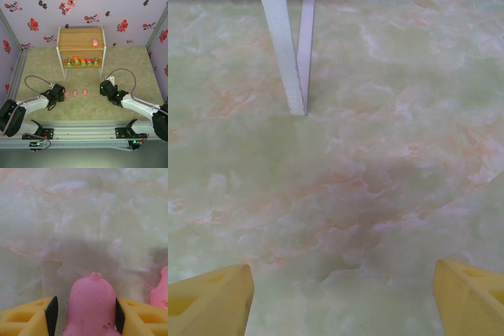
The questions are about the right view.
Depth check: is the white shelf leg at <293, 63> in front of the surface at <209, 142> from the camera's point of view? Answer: Yes.
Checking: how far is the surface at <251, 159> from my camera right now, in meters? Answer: 0.210 meters.
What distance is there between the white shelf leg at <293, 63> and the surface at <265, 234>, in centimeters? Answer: 11.4 centimeters.
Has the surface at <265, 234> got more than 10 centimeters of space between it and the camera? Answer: Yes.
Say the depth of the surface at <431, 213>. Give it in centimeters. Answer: 19.6 centimeters.
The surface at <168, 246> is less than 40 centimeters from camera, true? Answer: Yes.
